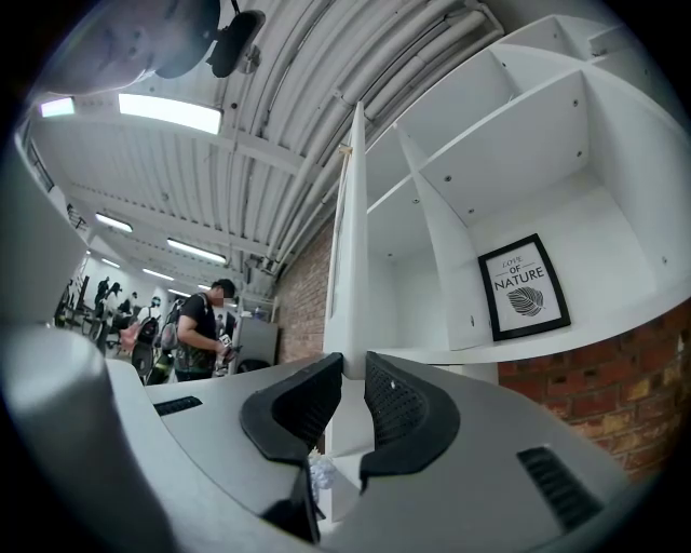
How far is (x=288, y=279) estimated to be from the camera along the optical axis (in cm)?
247.5

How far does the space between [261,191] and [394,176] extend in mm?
1846

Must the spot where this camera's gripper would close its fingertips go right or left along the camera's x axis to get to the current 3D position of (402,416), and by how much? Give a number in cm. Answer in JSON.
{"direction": "right", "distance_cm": 3.3}

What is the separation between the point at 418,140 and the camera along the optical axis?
1.396 ft

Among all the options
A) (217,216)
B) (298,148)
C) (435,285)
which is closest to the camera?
(435,285)

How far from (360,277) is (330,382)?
77 mm

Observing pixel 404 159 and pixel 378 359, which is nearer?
pixel 378 359

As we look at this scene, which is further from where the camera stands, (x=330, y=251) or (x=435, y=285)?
(x=330, y=251)

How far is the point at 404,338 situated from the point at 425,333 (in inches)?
2.89

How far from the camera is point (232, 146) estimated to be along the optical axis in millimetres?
1006

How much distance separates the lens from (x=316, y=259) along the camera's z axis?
1.578 meters

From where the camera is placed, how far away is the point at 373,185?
1.981 feet

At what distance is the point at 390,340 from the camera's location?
1.489ft

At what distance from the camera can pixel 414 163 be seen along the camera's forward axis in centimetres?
28.0

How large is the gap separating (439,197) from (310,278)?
1445 mm

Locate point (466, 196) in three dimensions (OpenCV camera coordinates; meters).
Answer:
(0.258, -0.171, 0.291)

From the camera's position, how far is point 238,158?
1.302m

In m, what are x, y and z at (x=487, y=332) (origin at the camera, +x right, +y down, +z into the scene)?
(0.244, 0.103, 0.227)

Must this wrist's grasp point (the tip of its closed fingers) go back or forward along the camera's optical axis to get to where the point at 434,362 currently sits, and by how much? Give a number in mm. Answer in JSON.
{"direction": "forward", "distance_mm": 54}

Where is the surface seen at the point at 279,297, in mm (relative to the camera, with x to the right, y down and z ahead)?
(-1294, 436, 2832)

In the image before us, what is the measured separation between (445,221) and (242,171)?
210.4cm

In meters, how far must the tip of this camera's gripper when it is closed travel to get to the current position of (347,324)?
0.019

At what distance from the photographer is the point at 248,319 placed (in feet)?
6.143

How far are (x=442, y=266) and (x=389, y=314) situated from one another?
1.074 feet

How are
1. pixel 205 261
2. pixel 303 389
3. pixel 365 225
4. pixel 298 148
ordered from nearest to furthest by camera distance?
1. pixel 303 389
2. pixel 365 225
3. pixel 298 148
4. pixel 205 261

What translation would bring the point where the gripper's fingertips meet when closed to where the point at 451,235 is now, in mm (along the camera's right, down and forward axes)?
(187, -120, 149)
